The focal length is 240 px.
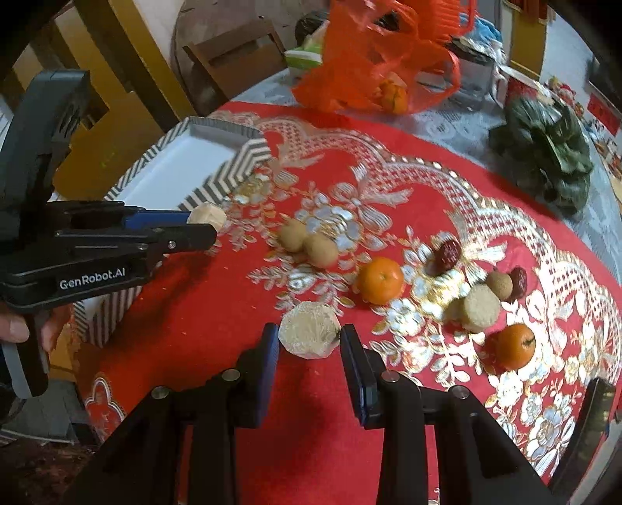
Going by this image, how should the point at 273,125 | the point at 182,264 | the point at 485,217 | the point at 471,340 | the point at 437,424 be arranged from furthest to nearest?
the point at 273,125 → the point at 182,264 → the point at 485,217 → the point at 471,340 → the point at 437,424

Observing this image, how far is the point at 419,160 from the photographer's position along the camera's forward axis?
0.219 m

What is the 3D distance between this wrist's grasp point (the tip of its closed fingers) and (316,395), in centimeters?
5.7

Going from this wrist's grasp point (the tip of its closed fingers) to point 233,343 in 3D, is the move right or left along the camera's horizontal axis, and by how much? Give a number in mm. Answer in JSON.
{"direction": "left", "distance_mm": 59}

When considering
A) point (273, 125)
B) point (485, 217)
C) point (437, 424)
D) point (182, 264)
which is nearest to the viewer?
point (437, 424)

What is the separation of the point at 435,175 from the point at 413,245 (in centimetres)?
9.2

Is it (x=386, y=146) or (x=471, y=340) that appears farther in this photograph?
(x=386, y=146)

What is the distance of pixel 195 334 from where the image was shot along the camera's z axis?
0.612ft

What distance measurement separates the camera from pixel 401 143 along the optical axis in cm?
23.5

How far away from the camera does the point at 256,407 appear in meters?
0.067

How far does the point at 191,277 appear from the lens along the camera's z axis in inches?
8.38

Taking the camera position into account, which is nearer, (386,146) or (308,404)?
(308,404)

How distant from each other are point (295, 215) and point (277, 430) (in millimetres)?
182

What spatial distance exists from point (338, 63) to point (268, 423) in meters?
0.379

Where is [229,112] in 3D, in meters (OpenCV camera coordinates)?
(-0.144, -0.291, 0.361)

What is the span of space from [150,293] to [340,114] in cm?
33.1

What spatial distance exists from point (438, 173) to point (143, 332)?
34.8 centimetres

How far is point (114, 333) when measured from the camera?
8.16 inches

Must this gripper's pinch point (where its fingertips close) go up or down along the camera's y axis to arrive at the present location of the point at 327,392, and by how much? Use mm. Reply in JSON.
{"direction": "down", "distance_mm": 50}

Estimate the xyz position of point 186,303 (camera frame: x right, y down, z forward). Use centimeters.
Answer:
(-11.2, 3.4, 20.1)

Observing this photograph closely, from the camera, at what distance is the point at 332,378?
0.152 meters

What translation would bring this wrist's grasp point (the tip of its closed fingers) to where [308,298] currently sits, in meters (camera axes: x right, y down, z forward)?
(0.000, -0.013, 0.052)

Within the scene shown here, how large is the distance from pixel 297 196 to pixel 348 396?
183 millimetres

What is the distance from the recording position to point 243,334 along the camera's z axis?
0.586ft

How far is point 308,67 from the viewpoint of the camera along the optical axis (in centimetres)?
33.0

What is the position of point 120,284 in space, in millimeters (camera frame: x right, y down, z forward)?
(-80, 7, 80)

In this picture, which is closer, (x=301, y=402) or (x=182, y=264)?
(x=301, y=402)
